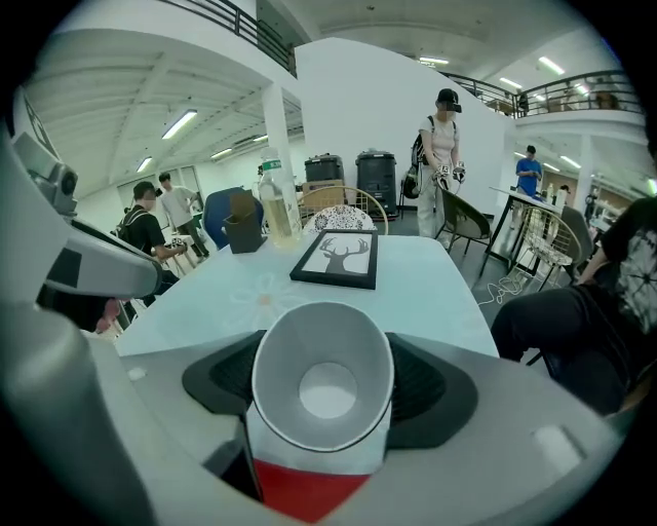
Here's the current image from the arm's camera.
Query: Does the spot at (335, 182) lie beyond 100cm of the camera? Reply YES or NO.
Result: YES
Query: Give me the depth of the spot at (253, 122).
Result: 123.5in
